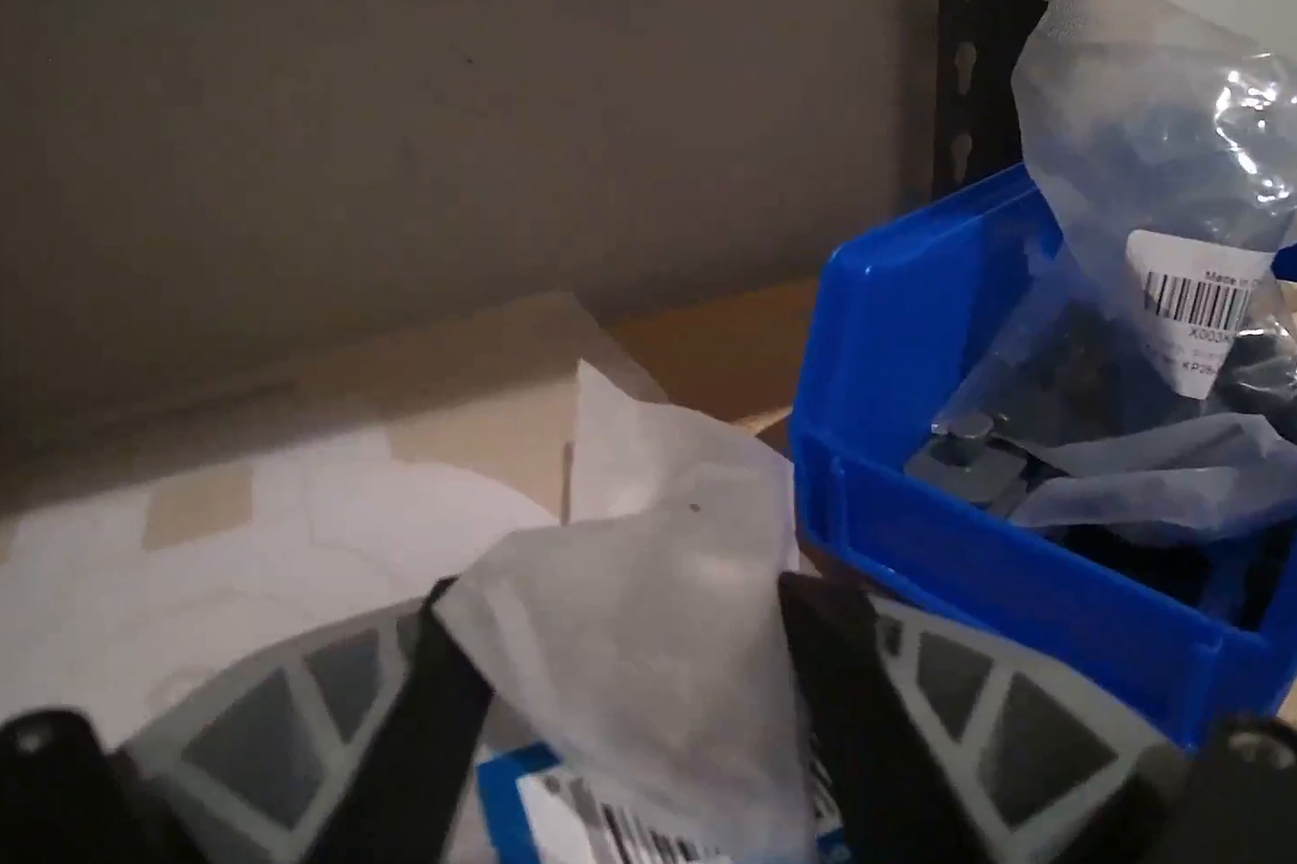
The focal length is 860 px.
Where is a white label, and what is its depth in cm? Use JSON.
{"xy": [1199, 285], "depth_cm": 15.7}
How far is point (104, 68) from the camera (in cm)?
25.2
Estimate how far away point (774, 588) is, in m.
0.118
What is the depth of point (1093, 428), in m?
0.191
